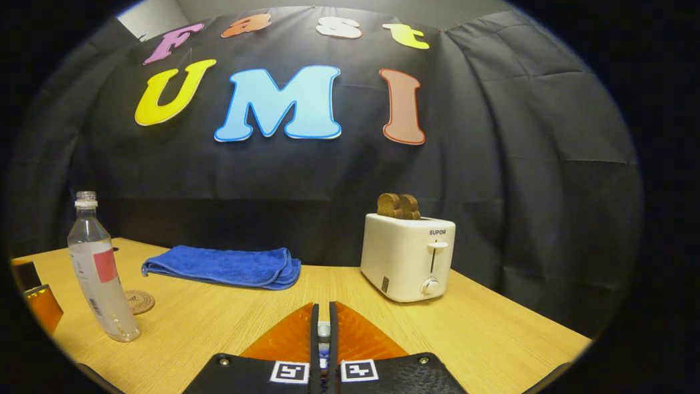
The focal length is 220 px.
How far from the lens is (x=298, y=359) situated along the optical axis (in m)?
0.067

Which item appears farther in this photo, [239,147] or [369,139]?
[369,139]

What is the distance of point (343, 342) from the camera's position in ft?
0.277

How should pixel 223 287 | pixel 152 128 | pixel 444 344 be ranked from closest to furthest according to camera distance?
1. pixel 444 344
2. pixel 223 287
3. pixel 152 128

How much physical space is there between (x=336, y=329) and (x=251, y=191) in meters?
0.490

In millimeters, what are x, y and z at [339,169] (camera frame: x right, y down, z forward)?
(-26, -81, 558)

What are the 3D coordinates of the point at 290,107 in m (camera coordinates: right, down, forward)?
(-0.159, -0.289, 0.540)

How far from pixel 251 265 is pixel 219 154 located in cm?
34.6

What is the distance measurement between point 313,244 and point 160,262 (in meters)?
0.389

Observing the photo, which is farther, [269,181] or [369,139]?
[369,139]

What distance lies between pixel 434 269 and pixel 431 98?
64.6 centimetres

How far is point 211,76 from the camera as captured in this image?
1.622 feet

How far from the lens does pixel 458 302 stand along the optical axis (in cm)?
32.3

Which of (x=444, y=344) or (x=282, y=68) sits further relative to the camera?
(x=282, y=68)

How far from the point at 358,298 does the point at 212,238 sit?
16.83 inches

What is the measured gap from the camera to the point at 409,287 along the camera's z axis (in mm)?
321

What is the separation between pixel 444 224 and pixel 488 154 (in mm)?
451

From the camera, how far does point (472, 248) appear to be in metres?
0.574

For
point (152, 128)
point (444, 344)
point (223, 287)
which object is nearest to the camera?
point (444, 344)

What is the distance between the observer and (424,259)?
0.324 meters

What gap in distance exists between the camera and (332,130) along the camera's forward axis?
559 mm

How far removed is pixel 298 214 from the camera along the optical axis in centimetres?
53.3

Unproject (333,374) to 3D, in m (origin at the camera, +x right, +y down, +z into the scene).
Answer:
(-0.003, 0.080, 0.058)
